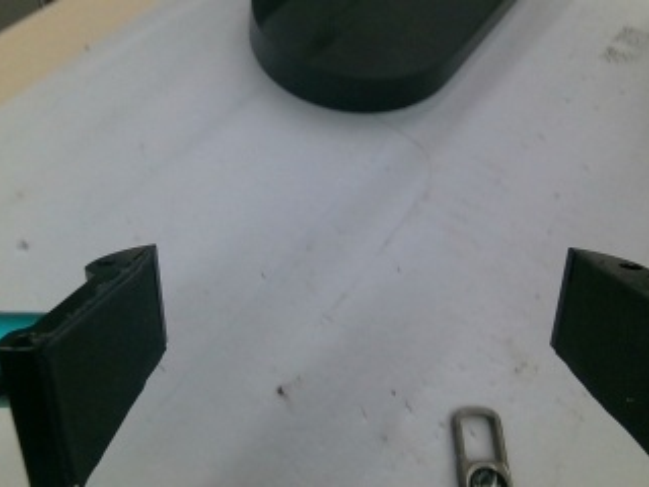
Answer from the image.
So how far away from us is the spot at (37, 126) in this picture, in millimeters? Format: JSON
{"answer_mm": 260}

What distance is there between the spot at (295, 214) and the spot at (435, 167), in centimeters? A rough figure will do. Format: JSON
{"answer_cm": 9}

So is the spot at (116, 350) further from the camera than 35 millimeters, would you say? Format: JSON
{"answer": true}

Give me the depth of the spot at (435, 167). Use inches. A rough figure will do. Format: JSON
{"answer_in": 11}

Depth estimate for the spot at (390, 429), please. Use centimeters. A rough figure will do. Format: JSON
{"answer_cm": 20}

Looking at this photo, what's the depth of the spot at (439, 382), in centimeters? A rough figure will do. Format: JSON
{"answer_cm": 21}

